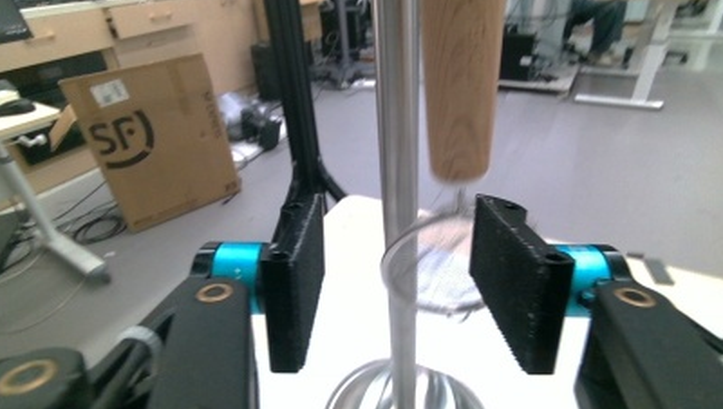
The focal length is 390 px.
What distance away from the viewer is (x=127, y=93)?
1.445 m

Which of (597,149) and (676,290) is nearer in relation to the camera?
(676,290)

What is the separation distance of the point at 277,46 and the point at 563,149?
1608 millimetres

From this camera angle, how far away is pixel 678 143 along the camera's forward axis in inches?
80.44

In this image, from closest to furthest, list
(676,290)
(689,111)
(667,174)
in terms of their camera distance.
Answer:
(676,290) → (667,174) → (689,111)

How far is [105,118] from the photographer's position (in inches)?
56.48

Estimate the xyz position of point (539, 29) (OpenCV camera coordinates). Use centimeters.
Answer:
(126.9, -124.4, 278.5)

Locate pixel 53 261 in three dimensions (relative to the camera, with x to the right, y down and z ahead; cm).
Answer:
(-122.8, 22.7, 154.0)

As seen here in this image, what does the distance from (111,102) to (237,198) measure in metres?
0.648

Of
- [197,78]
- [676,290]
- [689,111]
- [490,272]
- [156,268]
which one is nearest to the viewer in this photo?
[490,272]

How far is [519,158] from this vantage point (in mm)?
2008

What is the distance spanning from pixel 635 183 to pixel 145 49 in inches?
104.05

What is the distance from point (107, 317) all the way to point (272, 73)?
6.680ft

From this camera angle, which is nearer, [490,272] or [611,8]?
[490,272]

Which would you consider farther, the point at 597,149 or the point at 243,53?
the point at 243,53

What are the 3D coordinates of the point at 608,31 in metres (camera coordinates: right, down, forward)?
(2.001, -1.401, 3.163)

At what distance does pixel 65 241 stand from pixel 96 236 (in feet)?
0.510

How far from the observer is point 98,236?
1.672 metres

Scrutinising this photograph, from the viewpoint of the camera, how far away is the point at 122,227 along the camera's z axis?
1715mm

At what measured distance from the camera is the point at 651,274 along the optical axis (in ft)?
1.570

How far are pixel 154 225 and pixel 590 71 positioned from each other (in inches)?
132.14

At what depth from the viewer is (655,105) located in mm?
2460

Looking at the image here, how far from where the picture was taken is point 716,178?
5.722 ft
